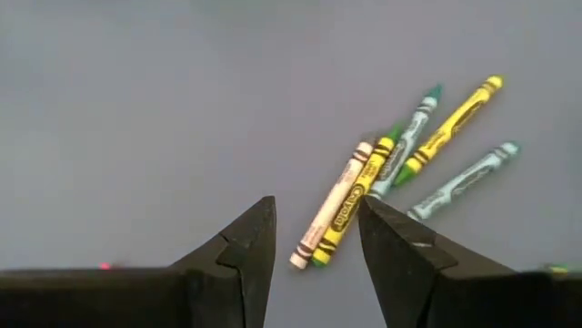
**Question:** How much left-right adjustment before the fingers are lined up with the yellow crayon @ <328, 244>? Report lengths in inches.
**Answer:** 0.4 inches right

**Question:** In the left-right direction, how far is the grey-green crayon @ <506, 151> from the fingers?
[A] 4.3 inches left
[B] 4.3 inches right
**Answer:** [B] 4.3 inches right

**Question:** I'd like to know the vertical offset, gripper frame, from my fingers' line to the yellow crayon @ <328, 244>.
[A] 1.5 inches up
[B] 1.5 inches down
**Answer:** [B] 1.5 inches down

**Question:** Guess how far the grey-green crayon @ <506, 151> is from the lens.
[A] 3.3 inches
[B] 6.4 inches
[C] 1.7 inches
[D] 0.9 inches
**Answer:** [B] 6.4 inches

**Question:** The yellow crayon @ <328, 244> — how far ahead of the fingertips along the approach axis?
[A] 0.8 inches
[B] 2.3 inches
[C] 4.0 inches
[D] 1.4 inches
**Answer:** [D] 1.4 inches

